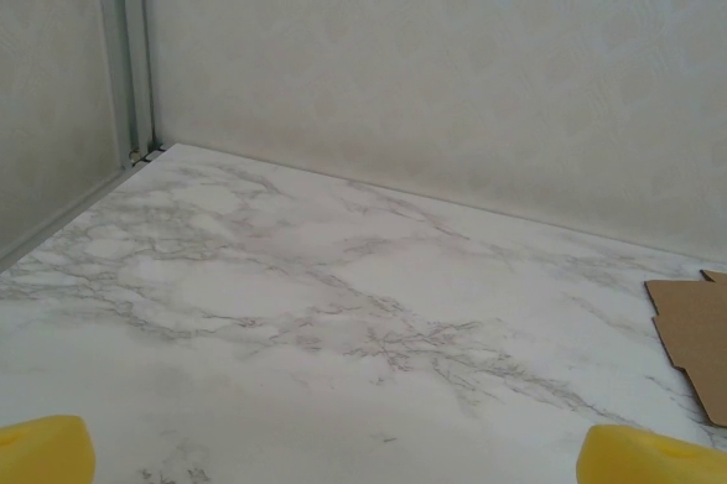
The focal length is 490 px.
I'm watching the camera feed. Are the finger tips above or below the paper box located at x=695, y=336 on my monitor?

below

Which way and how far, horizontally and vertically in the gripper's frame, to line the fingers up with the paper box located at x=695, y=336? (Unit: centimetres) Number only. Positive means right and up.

25.1, -11.8

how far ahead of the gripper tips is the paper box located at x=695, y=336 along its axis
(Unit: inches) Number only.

8.5

